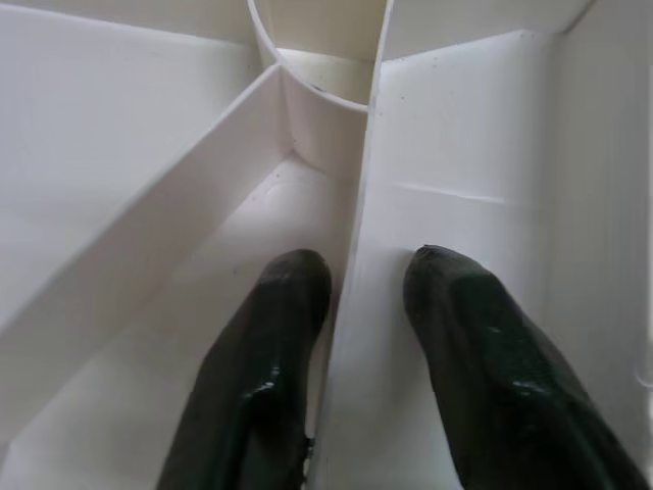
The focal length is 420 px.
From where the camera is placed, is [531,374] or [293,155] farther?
[293,155]

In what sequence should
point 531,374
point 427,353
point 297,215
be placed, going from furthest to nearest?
1. point 297,215
2. point 427,353
3. point 531,374

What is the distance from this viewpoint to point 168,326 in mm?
109

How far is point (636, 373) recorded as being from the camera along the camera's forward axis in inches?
2.80

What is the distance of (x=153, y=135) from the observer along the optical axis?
131mm

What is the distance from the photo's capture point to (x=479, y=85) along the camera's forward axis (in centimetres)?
12.9

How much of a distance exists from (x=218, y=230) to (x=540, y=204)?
91 mm

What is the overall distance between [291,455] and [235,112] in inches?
2.99

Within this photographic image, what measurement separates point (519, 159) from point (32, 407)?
14.5 centimetres

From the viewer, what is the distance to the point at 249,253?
0.380 feet

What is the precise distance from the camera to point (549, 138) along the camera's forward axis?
0.404ft

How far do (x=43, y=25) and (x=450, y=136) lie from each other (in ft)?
0.466

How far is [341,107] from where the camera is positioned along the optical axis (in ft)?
0.327

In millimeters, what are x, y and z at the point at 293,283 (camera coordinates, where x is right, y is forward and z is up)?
(-7, 79, -8)

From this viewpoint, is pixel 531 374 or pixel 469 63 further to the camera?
pixel 469 63

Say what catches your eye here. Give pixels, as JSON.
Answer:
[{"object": "thin rib", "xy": [359, 203]}]

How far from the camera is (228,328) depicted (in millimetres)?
71

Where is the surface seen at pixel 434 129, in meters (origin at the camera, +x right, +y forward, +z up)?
(0.031, 0.124, 0.034)
